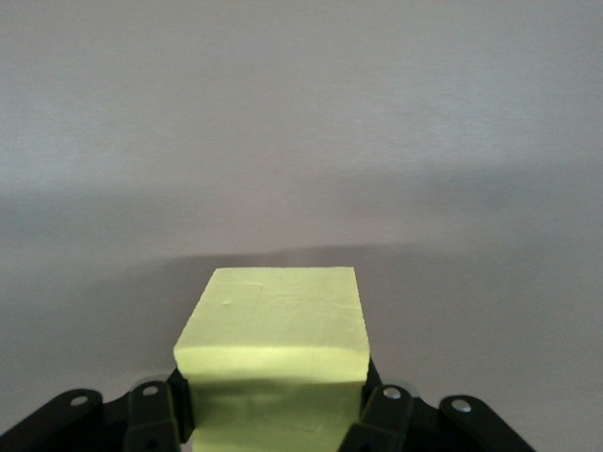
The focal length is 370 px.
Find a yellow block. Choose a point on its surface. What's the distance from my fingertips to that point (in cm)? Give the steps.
Where the fingertips would meet: pixel (281, 367), depth ≈ 16.4 cm
Yellow block: pixel (270, 350), depth ≈ 11.3 cm
Forward = object depth − fingertip depth = 11.3 − 16.4 = -5.1 cm
Right of the fingertips ≈ 0.0 cm
Down from the fingertips ≈ -2.5 cm
Straight-line distance = √(forward² + right² + down²) = √((-5.1)² + 0.0² + (-2.5)²) = 5.7 cm
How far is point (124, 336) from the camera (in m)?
0.239
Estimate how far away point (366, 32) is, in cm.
22.4
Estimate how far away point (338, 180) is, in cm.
23.8
